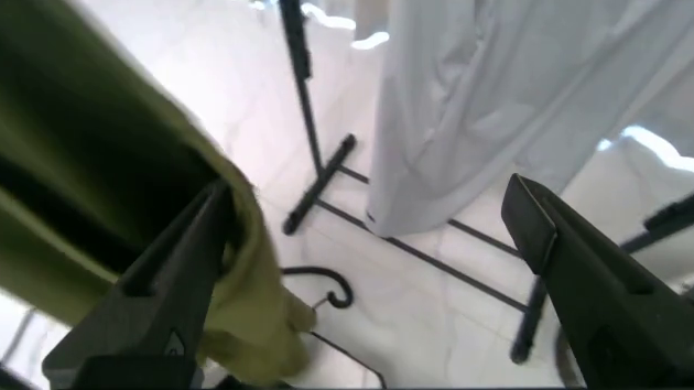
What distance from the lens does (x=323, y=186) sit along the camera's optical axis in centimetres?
114.6

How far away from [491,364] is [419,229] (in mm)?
412

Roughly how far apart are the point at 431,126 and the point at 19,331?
1.272m

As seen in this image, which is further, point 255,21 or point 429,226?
point 255,21

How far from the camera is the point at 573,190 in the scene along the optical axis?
112.0 cm

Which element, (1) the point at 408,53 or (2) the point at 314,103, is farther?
(2) the point at 314,103

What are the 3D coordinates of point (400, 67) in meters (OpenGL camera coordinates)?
(0.058, 0.138, -0.386)

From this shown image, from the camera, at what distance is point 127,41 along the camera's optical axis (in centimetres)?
152.0

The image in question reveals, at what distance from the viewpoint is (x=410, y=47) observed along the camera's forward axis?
36.5 cm

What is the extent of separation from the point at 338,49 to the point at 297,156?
544 mm

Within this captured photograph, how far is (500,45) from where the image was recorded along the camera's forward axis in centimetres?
41.1

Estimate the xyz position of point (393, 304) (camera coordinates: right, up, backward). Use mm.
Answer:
(128, -302, -983)

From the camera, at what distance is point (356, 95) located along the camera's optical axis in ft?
4.404

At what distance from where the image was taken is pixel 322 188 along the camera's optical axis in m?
1.149

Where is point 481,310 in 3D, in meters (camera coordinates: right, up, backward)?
(0.367, -0.313, -0.969)

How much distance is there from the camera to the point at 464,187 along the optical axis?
72.1cm

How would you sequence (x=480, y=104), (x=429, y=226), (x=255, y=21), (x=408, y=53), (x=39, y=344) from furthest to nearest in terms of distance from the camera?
(x=255, y=21), (x=39, y=344), (x=429, y=226), (x=480, y=104), (x=408, y=53)

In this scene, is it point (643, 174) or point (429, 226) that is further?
point (643, 174)

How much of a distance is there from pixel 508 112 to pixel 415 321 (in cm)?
63.0

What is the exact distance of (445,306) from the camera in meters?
0.976

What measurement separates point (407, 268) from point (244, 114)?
2.644 feet

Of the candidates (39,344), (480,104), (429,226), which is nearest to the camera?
(480,104)

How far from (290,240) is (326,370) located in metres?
0.456
